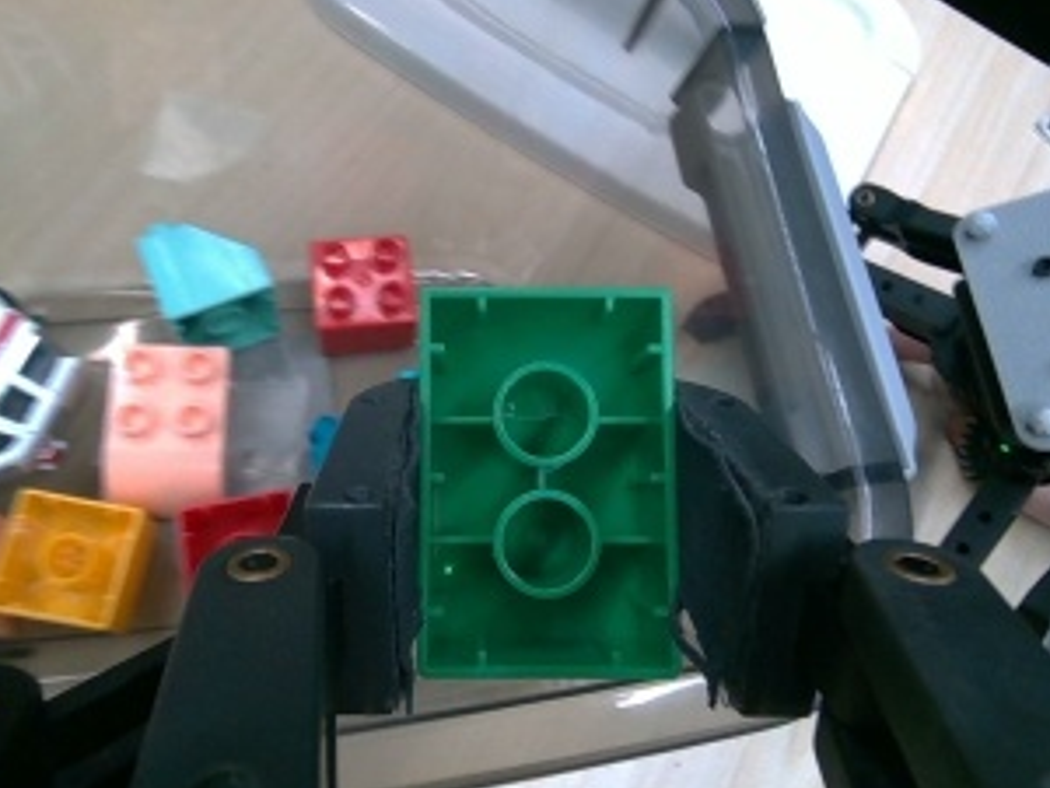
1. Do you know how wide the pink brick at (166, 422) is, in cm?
About 3.3 cm across.
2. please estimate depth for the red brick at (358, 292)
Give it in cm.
I'd estimate 23.8 cm.
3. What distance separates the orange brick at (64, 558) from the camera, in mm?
The depth is 200 mm.
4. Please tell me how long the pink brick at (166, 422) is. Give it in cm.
Somewhere around 4.8 cm.
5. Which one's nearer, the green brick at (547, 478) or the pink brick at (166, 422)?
Looks like the green brick.
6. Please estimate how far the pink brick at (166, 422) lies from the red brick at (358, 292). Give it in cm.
The distance is about 6.9 cm.
